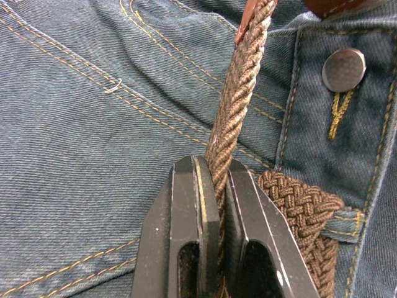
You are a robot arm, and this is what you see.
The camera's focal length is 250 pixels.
**From the camera, how far is the belt at x=239, y=100? No need to be exact. Spell it out.**
Seven centimetres

**From the camera, how far is the point at x=123, y=112? No need to be exact. Spell it out.**
Eleven centimetres

**From the camera, how far is the point at x=336, y=96? No need to be exact. Spell it out.**
Nine centimetres

**From the camera, how far is the point at x=26, y=113? No need to be exact. Spell it out.**
Ten centimetres

**From the camera, how far is the point at x=332, y=220? No need to be exact. Spell it out.**
Eight centimetres

